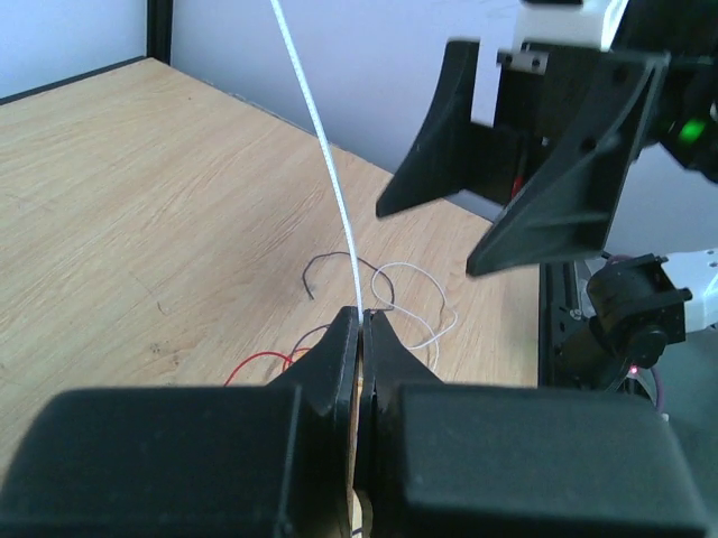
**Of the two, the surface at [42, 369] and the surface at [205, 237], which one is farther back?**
the surface at [205, 237]

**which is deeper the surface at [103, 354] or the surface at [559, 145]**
the surface at [103, 354]

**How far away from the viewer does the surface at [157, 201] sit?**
around 490 mm

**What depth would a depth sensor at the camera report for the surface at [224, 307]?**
around 420 mm

